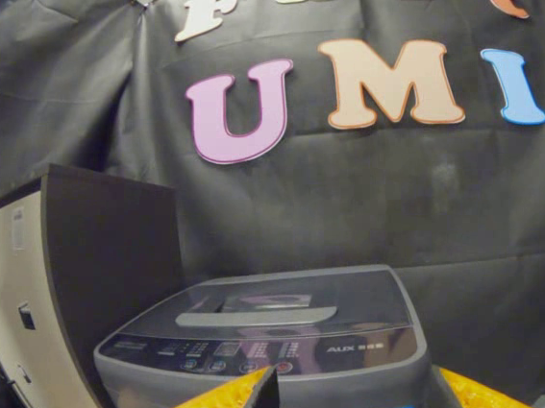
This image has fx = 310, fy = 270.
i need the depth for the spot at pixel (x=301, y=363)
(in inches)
8.9
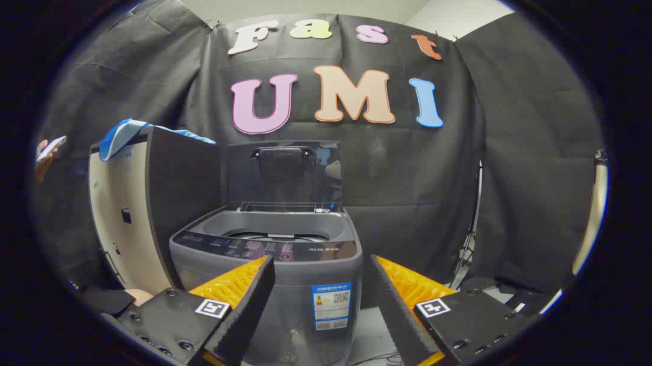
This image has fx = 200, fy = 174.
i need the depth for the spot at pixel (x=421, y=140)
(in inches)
29.5
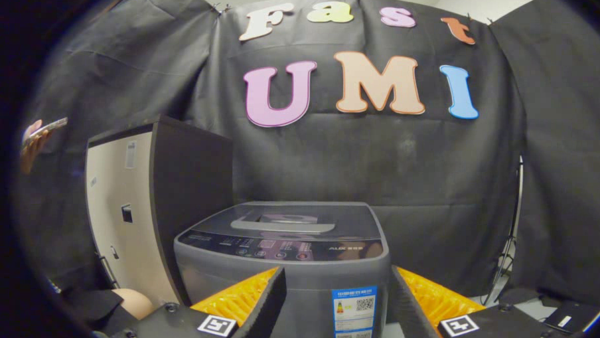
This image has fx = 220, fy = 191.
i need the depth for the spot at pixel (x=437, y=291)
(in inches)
3.3
